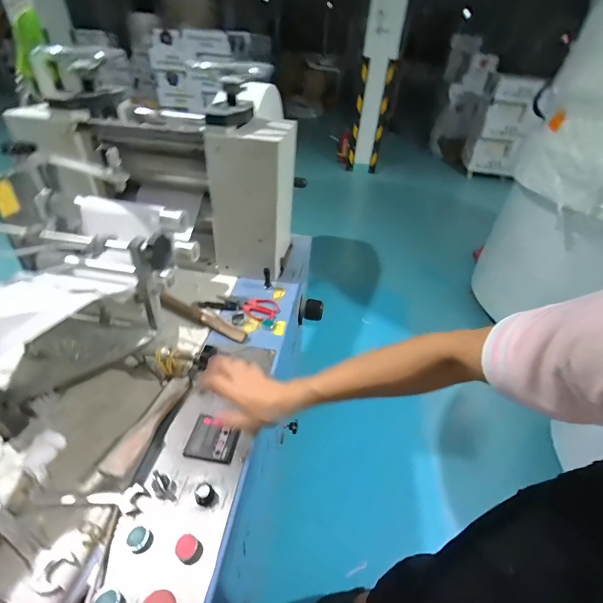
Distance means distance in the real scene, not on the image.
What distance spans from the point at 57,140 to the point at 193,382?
0.623 metres

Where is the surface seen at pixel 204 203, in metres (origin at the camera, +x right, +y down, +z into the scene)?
(-0.259, -0.259, 0.882)

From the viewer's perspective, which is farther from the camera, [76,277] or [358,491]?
[358,491]

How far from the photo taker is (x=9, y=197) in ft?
2.106

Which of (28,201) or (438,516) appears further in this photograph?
(438,516)

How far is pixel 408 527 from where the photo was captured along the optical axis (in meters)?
1.222

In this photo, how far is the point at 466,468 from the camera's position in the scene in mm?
1183

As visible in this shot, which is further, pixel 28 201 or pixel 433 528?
pixel 433 528

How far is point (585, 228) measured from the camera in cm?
110.8

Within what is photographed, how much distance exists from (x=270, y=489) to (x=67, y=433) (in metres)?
0.994

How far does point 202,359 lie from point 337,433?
939 mm

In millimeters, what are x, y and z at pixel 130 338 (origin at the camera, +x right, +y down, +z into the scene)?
(-304, 67, 589)

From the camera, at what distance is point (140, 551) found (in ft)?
1.352

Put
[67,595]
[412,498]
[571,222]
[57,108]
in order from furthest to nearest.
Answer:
[412,498], [571,222], [57,108], [67,595]

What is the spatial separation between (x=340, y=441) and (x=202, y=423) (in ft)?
3.066

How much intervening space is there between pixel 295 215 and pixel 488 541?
2.312 m

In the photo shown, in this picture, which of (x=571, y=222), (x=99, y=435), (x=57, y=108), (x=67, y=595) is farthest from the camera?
(x=571, y=222)

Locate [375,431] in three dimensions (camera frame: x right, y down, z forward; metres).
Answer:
(0.291, 0.513, 1.315)

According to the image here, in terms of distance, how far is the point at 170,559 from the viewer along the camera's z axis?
0.414 meters

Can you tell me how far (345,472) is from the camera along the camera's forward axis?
52.27 inches

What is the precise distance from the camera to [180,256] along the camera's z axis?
809mm

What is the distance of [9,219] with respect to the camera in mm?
645
